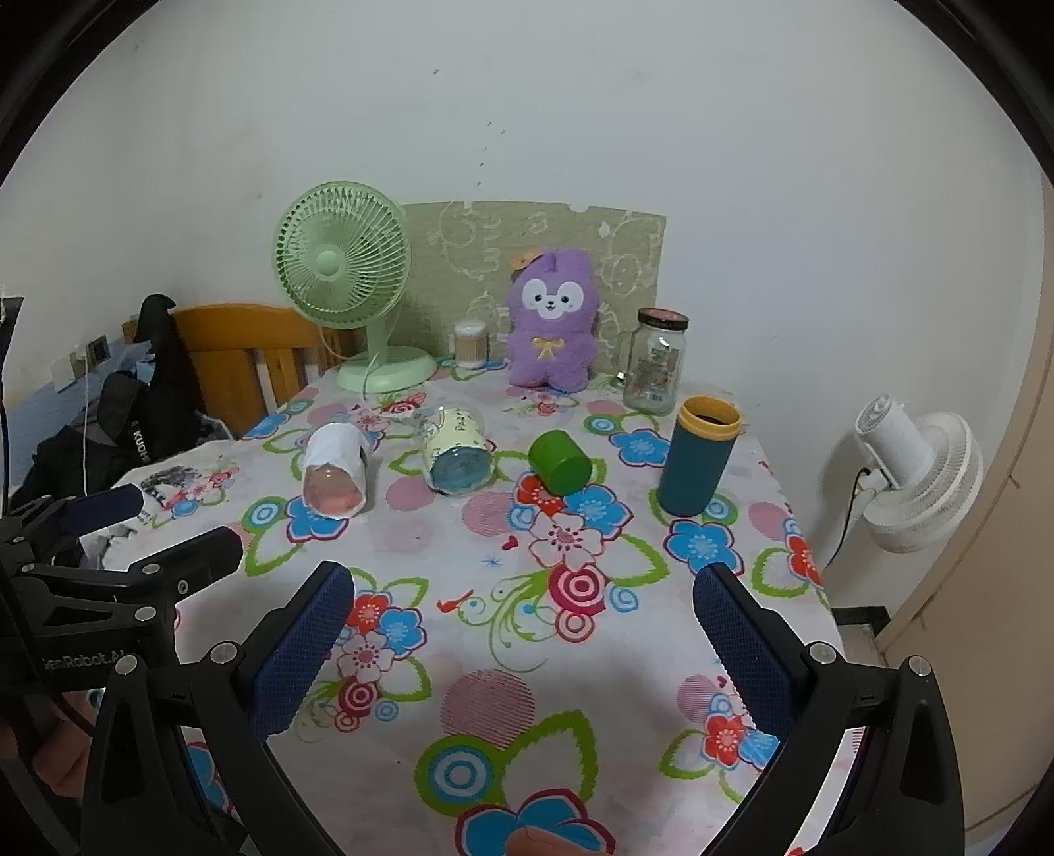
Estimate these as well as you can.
1. Which side of the green fan would I tap, right or left as seen in the image, to move it closer to the cup?
left
2. If you cut the photo in half but wanted to keep the cup, which half would you keep, left or right?
right
3. If a robot cleared objects in order of distance from the camera, nearest first, would the cup be cleared before the purple plush?
yes
4. Could a hand that only just wraps around the purple plush manage to wrap around the cup?
yes
5. If the image is rotated 180 degrees, which side of the green fan does the purple plush end up on: right or left?
left
6. Assuming the cup and the purple plush were identical in real size, which would cover fewer pixels, the purple plush or the cup?
the purple plush
